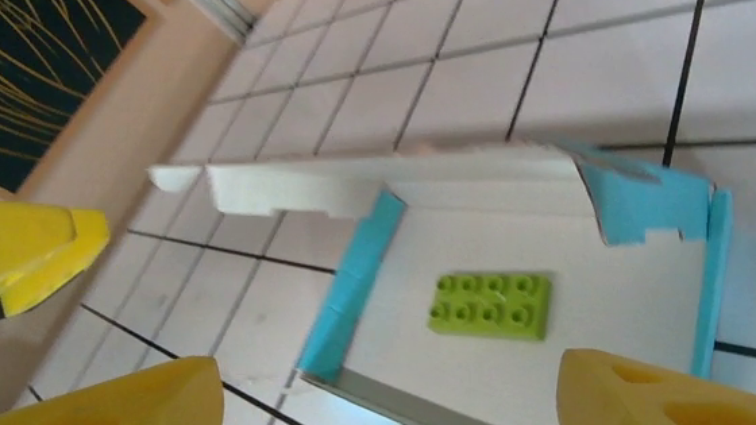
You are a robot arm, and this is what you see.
Is it false that the box at (x=542, y=209) sits right of the photo's centre? -> no
If only the right half of the picture were blacked out, would the box at (x=542, y=209) be mostly blacked out too? -> yes
